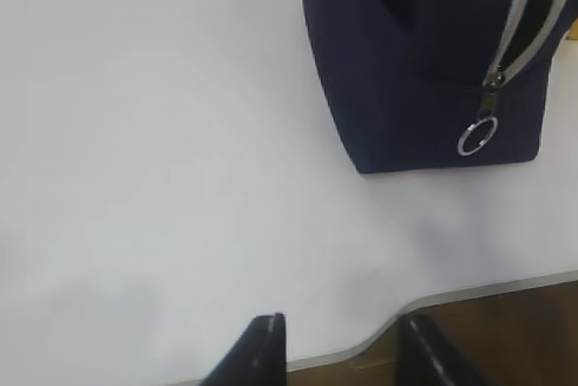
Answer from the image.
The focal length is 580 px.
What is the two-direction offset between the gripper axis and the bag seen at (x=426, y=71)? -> 49 millimeters right / 26 millimeters up
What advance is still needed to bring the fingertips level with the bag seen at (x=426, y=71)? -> 225 millimeters
